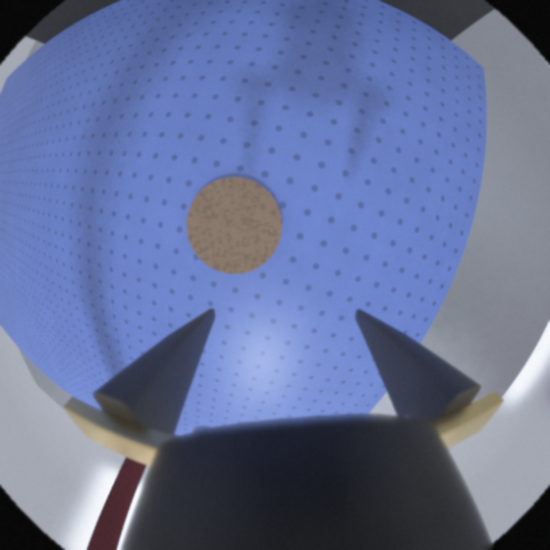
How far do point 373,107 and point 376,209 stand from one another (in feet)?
0.327

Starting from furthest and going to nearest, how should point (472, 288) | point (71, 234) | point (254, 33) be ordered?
point (472, 288)
point (71, 234)
point (254, 33)

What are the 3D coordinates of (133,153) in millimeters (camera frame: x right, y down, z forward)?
(-142, -122, 159)

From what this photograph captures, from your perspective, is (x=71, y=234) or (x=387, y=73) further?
(x=71, y=234)

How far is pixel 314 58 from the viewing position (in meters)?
0.125

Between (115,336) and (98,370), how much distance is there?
0.129 metres

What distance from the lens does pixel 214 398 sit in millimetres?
255

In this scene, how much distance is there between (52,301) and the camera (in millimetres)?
223

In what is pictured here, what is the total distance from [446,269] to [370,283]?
0.099m

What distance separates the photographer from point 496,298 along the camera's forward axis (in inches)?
45.88

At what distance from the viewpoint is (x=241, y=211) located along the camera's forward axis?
17.3 centimetres

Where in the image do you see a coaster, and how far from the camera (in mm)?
[234, 225], 177 mm

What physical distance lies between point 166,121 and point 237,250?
14.7cm

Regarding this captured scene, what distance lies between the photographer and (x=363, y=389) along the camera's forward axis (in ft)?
0.793

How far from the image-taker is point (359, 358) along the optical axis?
224 millimetres

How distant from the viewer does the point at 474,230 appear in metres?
1.012

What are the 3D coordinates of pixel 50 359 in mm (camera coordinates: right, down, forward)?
(-544, 206, 284)

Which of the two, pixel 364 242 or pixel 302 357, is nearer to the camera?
pixel 364 242
